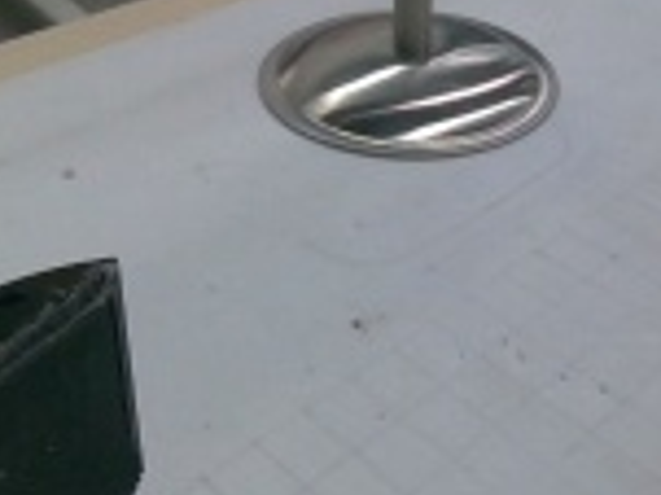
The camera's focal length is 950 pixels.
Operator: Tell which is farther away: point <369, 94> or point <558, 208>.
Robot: point <369, 94>
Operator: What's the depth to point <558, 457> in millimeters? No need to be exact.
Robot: 290
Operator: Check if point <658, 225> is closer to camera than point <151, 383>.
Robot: no
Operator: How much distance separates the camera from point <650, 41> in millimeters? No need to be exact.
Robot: 521
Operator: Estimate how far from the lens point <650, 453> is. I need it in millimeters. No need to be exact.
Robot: 289
